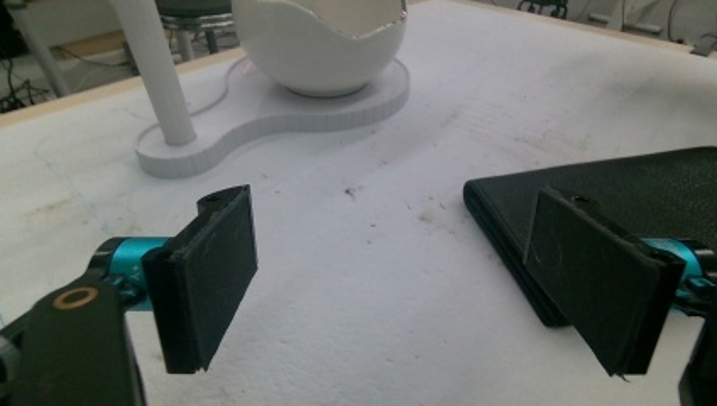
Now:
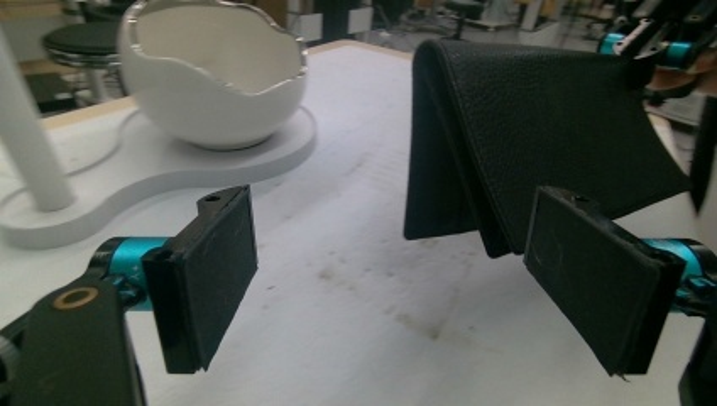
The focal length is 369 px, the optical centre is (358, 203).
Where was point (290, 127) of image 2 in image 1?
[384, 78]
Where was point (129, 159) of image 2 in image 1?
[236, 104]
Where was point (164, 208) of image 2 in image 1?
[269, 149]
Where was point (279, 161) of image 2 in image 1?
[375, 109]
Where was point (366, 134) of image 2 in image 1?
[459, 87]
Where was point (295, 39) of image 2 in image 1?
out of view
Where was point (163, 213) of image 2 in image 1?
[268, 154]
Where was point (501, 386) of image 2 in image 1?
hidden
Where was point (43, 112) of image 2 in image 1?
hidden
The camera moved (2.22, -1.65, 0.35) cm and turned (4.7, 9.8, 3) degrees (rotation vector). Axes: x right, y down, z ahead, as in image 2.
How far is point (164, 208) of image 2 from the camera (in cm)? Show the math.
Same point in image 1: (269, 149)
Lens distortion: small
With the camera's turn undone = (269, 149) rotated by (-4.7, -9.8, -3) degrees = (198, 184)
Parallax in x = 198 - 164 = 34 px
Pixels from centre = 198 - 358 = -160 px
Depth = (focal length * move right - pixels from centre * move ahead) / parallax = (369 * 2.22 - (-160) * 0.35) / 34 = (819.18 - (-56)) / 34 = 875.18 / 34 = 25.7 cm
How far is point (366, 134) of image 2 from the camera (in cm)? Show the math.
Same point in image 1: (459, 87)
Lens distortion: small
With the camera's turn undone = (459, 87) rotated by (-4.7, -9.8, -3) degrees = (387, 119)
Parallax in x = 387 - 366 = 21 px
Pixels from centre = 387 - 358 = 29 px
Depth = (focal length * move right - pixels from centre * move ahead) / parallax = (369 * 2.22 - 29 * 0.35) / 21 = (819.18 - 10.15) / 21 = 809.03 / 21 = 38.5 cm
